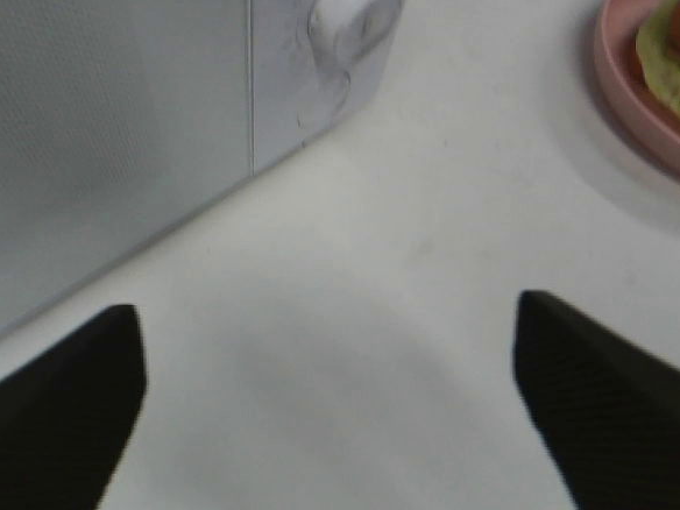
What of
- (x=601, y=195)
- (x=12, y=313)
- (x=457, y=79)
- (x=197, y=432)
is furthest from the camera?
(x=457, y=79)

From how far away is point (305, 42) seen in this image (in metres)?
0.23

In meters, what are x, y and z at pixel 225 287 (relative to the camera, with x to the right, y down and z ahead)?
(-0.057, 0.016, 0.287)

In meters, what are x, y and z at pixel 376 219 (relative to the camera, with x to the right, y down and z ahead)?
(0.020, -0.019, 0.312)

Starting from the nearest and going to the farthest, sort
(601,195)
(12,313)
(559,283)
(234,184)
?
1. (12,313)
2. (234,184)
3. (559,283)
4. (601,195)

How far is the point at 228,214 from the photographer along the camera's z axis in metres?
0.30

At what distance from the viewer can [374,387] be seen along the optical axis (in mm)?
272

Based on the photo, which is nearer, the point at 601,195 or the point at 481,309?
the point at 481,309

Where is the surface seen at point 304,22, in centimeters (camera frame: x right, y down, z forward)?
(-1.4, -9.1, 22.2)

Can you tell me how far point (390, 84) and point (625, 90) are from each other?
135mm

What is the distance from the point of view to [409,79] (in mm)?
364

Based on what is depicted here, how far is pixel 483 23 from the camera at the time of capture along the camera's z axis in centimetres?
39.5

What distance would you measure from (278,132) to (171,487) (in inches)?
8.15

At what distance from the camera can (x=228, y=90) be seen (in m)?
0.22

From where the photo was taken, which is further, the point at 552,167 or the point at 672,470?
the point at 552,167

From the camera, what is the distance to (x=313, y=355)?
0.906 feet

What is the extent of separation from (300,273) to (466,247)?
0.09m

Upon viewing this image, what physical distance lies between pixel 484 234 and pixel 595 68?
15.2 cm

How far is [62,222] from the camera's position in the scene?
0.723 feet

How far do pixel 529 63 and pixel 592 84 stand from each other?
0.138ft

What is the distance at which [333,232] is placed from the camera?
30.6cm

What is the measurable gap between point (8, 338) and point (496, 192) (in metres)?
0.26

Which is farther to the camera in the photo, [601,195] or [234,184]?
[601,195]
